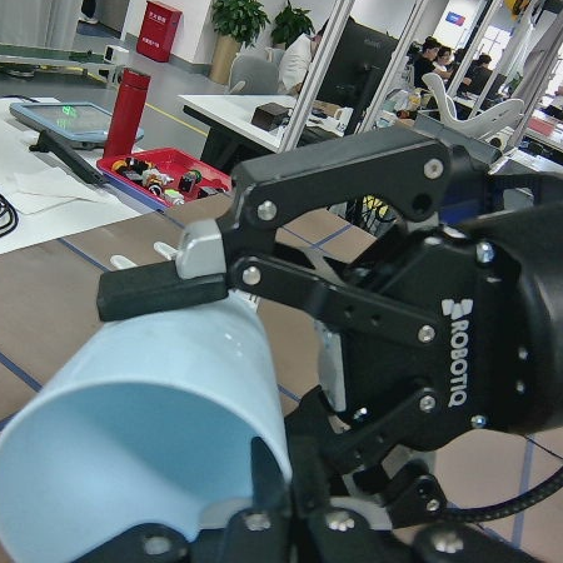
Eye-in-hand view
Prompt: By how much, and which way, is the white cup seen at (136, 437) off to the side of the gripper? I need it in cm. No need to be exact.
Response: 5 centimetres left

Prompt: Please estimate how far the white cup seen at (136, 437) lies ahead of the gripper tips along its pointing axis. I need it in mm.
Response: approx. 26 millimetres

